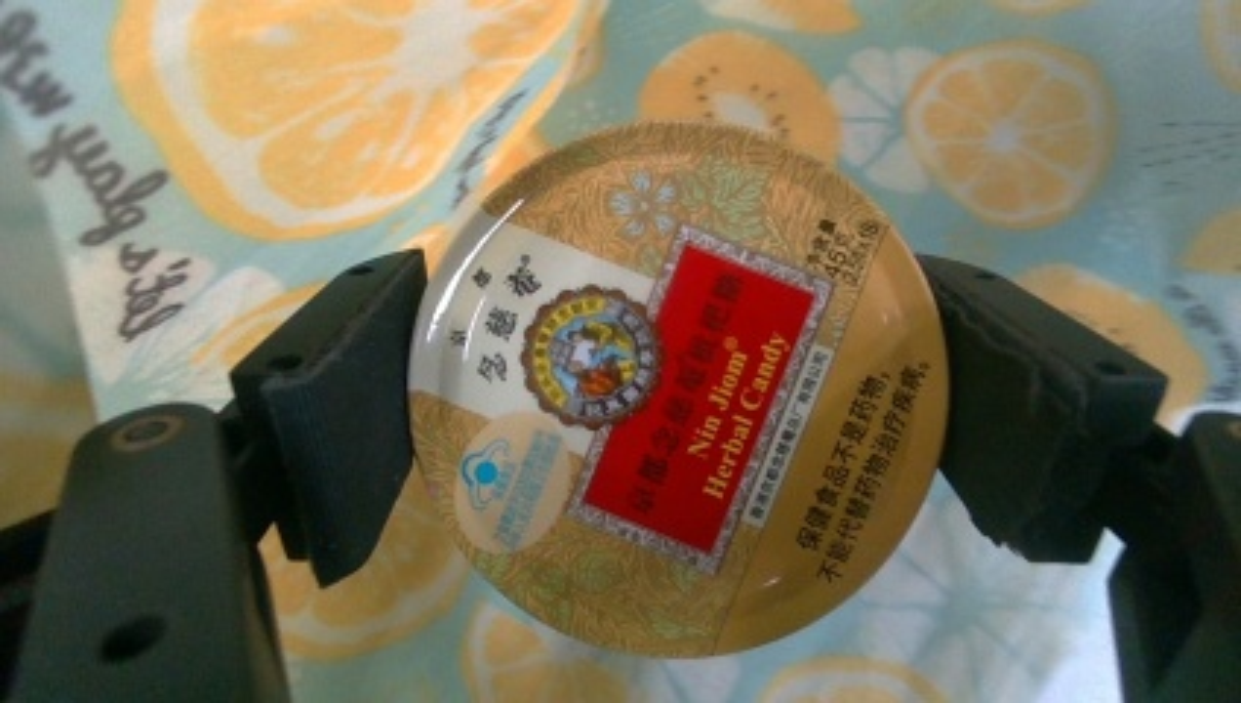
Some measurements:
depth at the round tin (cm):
7.6
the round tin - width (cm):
6.6
